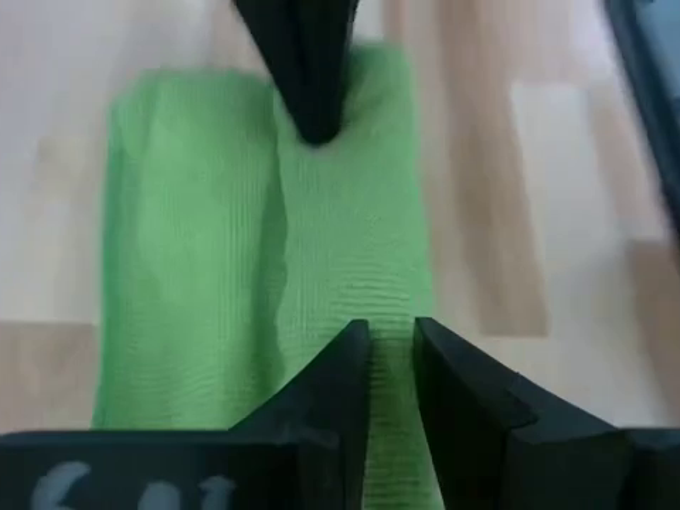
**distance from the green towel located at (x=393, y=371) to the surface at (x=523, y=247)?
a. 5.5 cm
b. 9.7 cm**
b

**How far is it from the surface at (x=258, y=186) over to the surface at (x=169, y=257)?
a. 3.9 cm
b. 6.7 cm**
a

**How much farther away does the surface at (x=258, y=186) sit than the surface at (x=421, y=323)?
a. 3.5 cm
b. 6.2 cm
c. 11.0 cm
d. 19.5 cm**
b

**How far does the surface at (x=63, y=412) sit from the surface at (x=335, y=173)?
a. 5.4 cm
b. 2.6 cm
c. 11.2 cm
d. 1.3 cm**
c

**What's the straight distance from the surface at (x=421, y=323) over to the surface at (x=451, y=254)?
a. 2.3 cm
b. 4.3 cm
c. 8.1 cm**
c

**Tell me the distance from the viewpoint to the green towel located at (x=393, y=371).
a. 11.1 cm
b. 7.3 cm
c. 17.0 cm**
a

